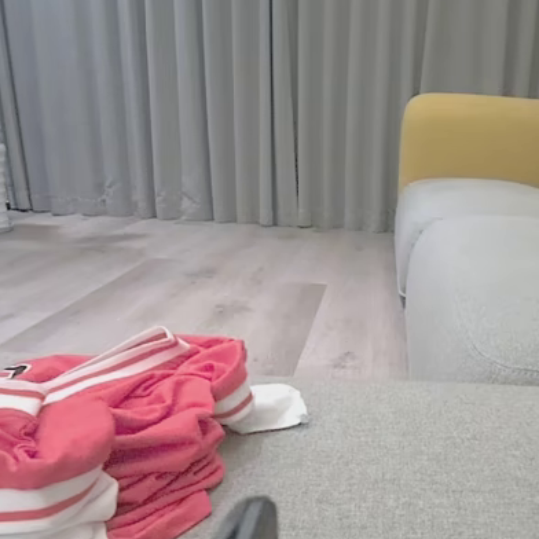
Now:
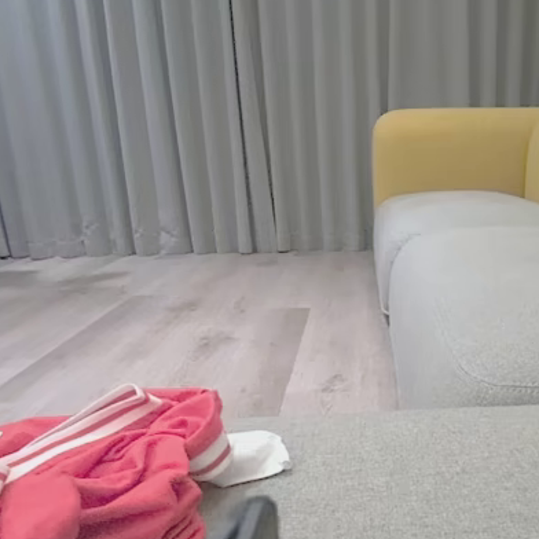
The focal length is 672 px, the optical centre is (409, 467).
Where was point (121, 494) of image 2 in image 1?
[150, 425]
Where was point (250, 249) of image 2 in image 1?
[271, 222]
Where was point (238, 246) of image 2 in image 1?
[259, 218]
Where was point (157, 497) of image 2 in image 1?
[184, 431]
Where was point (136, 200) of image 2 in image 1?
[161, 163]
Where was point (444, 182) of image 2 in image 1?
[471, 169]
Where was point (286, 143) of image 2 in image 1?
[315, 118]
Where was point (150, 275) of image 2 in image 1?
[170, 239]
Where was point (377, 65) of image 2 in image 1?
[412, 49]
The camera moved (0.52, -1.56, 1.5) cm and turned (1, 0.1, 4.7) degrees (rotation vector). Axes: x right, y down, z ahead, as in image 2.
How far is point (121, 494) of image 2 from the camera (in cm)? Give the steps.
Same point in image 1: (150, 425)
Lens distortion: small
Without the rotation = (150, 425) rotated by (-1, -0.1, -4.7) degrees = (147, 458)
Parallax in y = 458 - 494 = -36 px
Pixels from centre = 458 - 467 = -9 px
Depth = (focal length * move down - pixels from centre * move ahead) / parallax = (672 * (-1.56) - (-9) * 1.5) / (-36) = (-1048.32 - (-13.5)) / (-36) = -1034.82 / (-36) = 28.7 cm
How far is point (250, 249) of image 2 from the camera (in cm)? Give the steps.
Same point in image 1: (271, 222)
Lens distortion: small
Without the rotation = (271, 222) rotated by (-1, -0.1, -4.7) degrees = (252, 247)
Parallax in x = 252 - 250 = 2 px, too small to triangulate
Estimated depth ~ 375.2 cm
